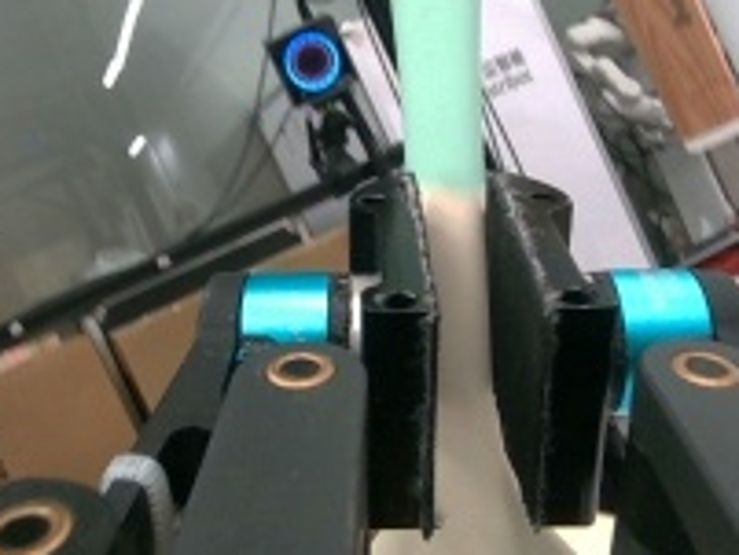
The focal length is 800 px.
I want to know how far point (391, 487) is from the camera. Close to 8.3 centimeters.
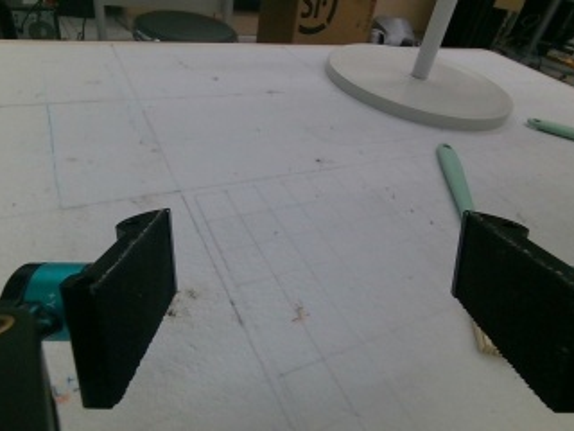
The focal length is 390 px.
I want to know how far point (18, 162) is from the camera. Close to 23.0 centimeters.
